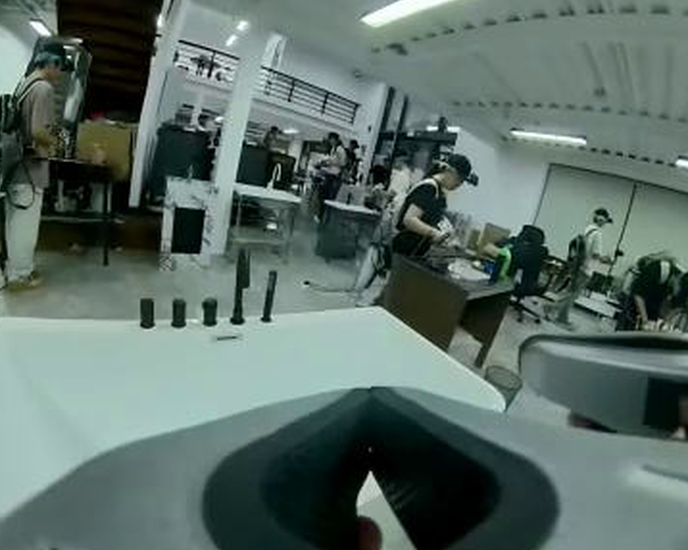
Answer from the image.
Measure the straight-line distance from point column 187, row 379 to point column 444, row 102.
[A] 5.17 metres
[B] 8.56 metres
A
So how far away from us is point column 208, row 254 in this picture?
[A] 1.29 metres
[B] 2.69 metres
B
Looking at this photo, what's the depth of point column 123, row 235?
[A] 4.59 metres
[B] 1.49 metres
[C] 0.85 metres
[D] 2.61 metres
D
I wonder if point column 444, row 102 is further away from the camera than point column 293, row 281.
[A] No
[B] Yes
B
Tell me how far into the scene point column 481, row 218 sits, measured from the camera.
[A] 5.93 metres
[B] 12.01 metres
A
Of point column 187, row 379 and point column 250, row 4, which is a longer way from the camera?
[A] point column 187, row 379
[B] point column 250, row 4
B
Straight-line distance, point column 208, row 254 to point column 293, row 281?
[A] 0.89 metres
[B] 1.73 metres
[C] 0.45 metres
A
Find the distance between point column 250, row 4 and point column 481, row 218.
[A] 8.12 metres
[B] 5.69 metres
B
